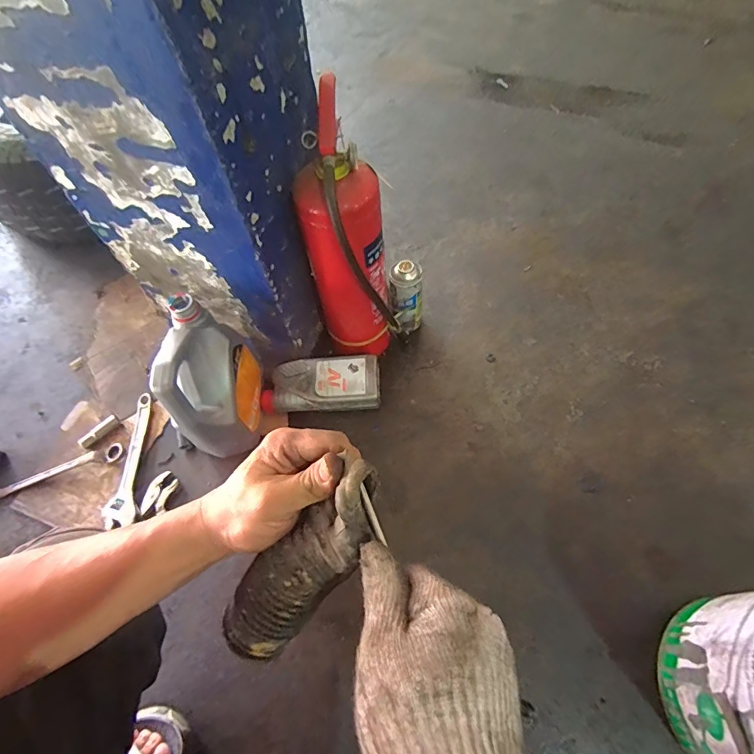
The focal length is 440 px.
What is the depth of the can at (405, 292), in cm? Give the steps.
Endpoints: (405, 259), (407, 334)
True size ≈ 15.3 cm
Size in pixels = √((407 - 405)² + (334 - 259)²) = 75 px
Distance from the camera = focal length × true size / size in pixels = 440 × 15.3 / 75 = 89.8 cm
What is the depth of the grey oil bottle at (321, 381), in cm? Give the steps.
Endpoints: (263, 392), (380, 385)
True size ≈ 23.3 cm
Size in pixels = √((380 - 263)² + (392 - 385)²) = 117 px
Distance from the camera = focal length × true size / size in pixels = 440 × 23.3 / 117 = 87.6 cm
